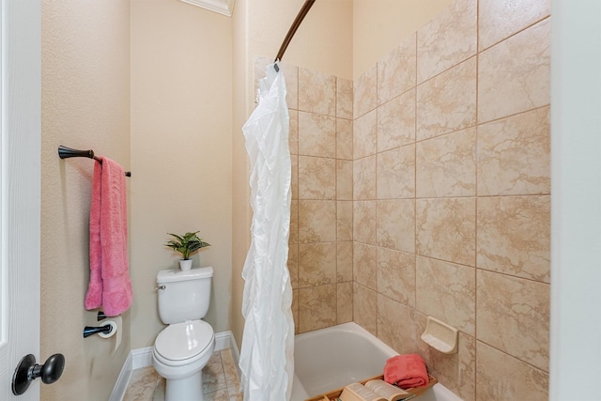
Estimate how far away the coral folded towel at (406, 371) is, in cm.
112.7
